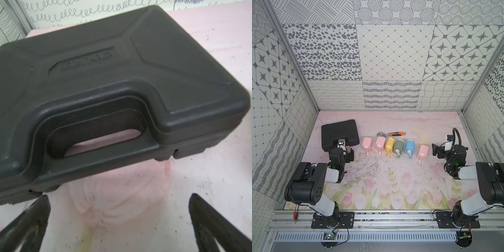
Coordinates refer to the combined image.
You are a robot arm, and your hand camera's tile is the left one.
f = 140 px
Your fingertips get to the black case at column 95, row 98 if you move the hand 20 mm to the left, 52 mm up and 49 mm forward.
